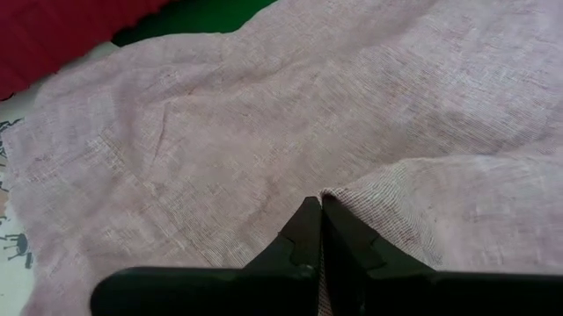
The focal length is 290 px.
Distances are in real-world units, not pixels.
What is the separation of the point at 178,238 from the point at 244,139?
10.4 centimetres

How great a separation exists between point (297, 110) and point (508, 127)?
16.0 cm

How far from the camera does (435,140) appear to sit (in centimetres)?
22.0

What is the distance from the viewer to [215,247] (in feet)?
0.70

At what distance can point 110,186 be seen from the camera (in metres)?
0.24

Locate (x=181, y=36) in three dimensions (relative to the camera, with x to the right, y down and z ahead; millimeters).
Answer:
(-108, -132, 299)

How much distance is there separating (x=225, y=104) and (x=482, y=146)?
21.1 centimetres

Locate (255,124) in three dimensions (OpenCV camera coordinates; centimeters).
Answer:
(-2.7, -3.4, 26.7)

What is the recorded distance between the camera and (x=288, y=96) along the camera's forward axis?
0.850 feet

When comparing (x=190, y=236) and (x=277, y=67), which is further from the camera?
(x=277, y=67)

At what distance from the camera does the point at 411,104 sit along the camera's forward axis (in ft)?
0.76

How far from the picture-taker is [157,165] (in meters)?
0.25

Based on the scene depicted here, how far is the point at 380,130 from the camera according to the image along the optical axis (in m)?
0.24

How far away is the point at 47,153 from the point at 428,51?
0.33 metres

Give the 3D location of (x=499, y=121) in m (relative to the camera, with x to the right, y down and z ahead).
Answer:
(0.155, -0.028, 0.203)

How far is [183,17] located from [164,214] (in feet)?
0.83

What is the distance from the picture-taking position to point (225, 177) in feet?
0.81

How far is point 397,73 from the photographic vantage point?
240 millimetres

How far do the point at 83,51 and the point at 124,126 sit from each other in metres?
0.13
